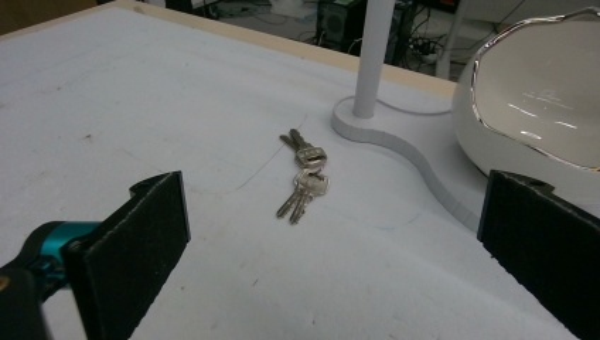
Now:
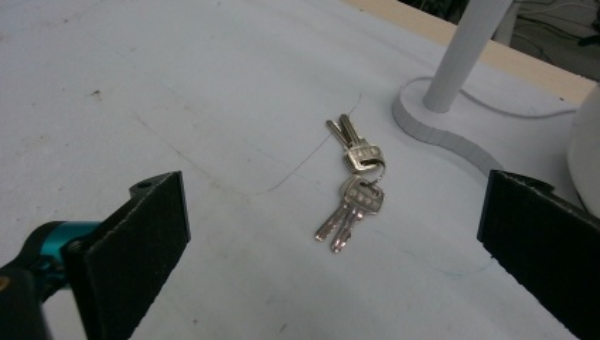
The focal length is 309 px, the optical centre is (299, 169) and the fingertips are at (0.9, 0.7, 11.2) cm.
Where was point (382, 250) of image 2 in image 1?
[331, 218]
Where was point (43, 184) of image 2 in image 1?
[46, 207]
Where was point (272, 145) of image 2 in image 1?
[237, 157]
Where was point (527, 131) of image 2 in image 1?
[434, 124]
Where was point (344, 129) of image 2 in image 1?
[294, 139]
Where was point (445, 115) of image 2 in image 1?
[370, 119]
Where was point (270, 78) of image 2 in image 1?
[233, 111]
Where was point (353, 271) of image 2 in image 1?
[308, 235]
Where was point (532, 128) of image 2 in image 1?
[438, 121]
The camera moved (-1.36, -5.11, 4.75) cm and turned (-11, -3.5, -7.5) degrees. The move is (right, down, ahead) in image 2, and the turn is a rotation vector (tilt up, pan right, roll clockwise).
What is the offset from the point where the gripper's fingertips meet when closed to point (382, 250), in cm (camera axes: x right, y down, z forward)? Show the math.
Match in image 1: (331, 218)
Lens distortion: small
With the camera's turn undone = (331, 218) rotated by (11, 3.5, 7.5) degrees = (347, 164)
Parallax in y = 164 − 250 = -86 px
Pixels from centre = 164 − 169 = -5 px
Depth = (focal length × move down − pixels from centre × move ahead) ÷ parallax = (309 × (-5.11) − (-5) × 4.75) ÷ (-86) = (-1578.99 − (-23.75)) ÷ (-86) = -1555.24 ÷ (-86) = 18.1 cm
Right of the camera = (x − centre x) × depth ÷ focal length = (382 − 299) × 18.1 ÷ 309 = 4.9 cm
Down from the camera = (y − centre y) × depth ÷ focal length = (250 − 169) × 18.1 ÷ 309 = 4.7 cm
Offset = (right, down, depth) − fingertips = (4.9, 4.7, 18.1) − (0.9, 0.7, 11.2) = (4.0, 4.0, 6.9) cm
If I closed now, would that point be between the fingertips? no
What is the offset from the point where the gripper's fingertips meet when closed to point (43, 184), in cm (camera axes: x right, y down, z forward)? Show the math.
Match in image 1: (46, 207)
Lens distortion: small
With the camera's turn undone = (46, 207) rotated by (11, 3.5, 7.5) degrees = (76, 116)
Parallax in y = 116 − 184 = -68 px
Pixels from centre = 116 − 169 = -53 px
Depth = (focal length × move down − pixels from centre × move ahead) ÷ parallax = (309 × (-5.11) − (-53) × 4.75) ÷ (-68) = (-1578.99 − (-251.75)) ÷ (-68) = -1327.24 ÷ (-68) = 19.5 cm
Right of the camera ≈ -16.4 cm
Down from the camera ≈ 1.0 cm
Offset = (right, down, depth) − fingertips = (-16.4, 1.0, 19.5) − (0.9, 0.7, 11.2) = (-17.3, 0.3, 8.3) cm
If I closed now, would that point be between the fingertips? no
